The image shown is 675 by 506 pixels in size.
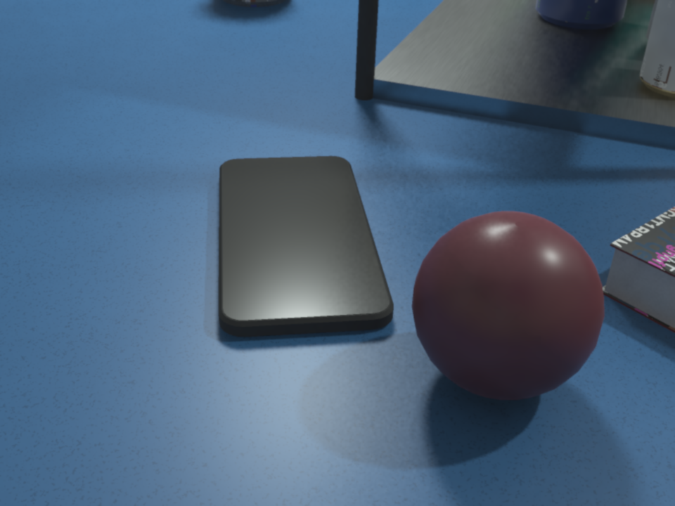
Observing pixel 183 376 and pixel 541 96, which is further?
pixel 541 96

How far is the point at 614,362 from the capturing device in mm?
304

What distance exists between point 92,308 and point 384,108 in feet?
0.855

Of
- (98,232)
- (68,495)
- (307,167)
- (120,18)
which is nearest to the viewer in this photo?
(68,495)

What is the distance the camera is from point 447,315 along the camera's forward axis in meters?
0.255

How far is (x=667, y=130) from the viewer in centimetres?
46.9

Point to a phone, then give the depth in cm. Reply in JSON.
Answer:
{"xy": [297, 249], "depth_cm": 35.1}

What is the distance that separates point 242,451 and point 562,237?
0.129 metres

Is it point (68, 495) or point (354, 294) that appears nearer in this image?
point (68, 495)

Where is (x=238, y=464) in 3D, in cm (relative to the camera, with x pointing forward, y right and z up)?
(25.5, -3.3, -7.0)

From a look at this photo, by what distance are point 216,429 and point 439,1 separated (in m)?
0.578

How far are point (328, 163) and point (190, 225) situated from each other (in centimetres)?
8.7

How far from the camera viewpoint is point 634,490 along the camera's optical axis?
0.824ft

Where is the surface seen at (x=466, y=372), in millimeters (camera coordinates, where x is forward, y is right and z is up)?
(259, 43, -40)

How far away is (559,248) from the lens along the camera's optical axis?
9.99 inches

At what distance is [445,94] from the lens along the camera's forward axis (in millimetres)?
508

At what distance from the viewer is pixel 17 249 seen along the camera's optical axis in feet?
1.178

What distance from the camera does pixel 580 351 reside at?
0.254m
